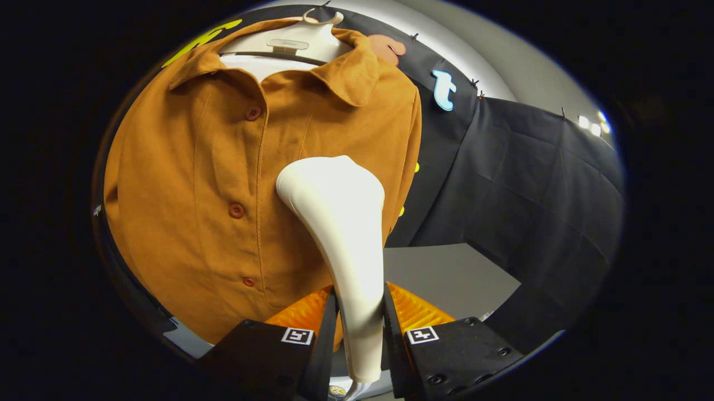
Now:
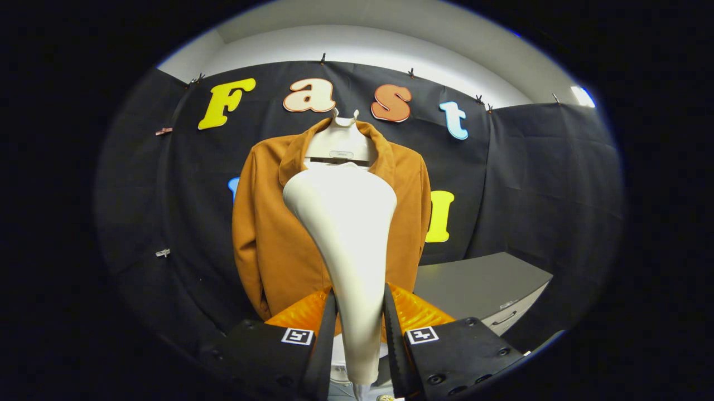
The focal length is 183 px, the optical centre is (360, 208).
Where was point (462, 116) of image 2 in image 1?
[452, 89]
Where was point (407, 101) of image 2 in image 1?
[399, 55]
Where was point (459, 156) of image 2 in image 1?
[435, 125]
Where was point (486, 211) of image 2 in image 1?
[447, 193]
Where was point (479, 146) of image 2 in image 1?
[459, 123]
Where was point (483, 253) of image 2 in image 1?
[435, 237]
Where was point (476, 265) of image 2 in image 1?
[440, 254]
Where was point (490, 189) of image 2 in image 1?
[458, 171]
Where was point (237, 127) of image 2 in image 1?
out of view
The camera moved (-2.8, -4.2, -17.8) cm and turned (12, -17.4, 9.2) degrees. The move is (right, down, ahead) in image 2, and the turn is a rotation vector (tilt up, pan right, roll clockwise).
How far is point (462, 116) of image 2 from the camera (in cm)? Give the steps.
In image 1: (452, 89)
Lens distortion: too large to triangulate
Estimated depth ≈ 85.3 cm
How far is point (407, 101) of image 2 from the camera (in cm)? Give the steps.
In image 1: (399, 55)
Lens distortion: too large to triangulate
Estimated depth ≈ 75.4 cm
